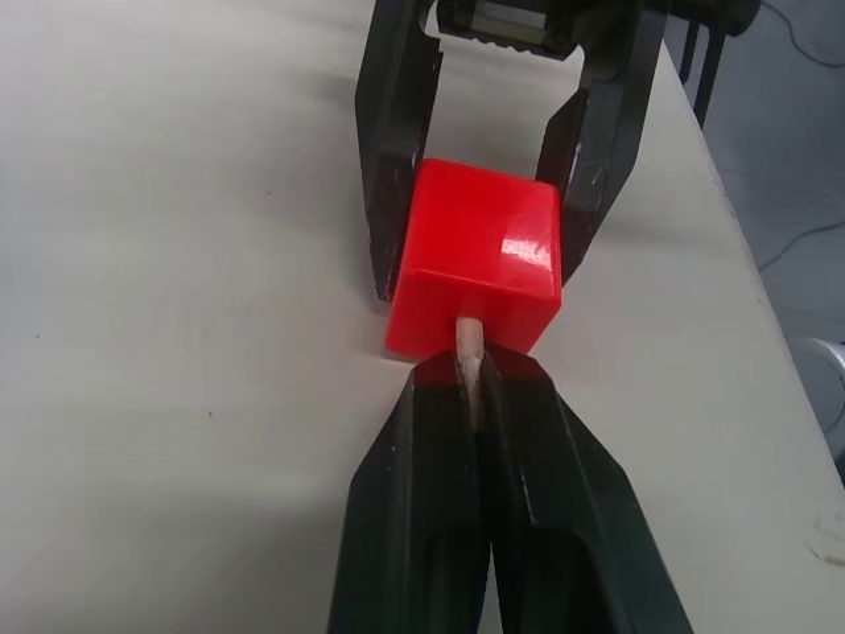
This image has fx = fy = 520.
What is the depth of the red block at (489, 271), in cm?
9.3
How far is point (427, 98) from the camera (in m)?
0.107
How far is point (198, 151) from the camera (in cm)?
14.4
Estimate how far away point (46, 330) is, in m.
0.108
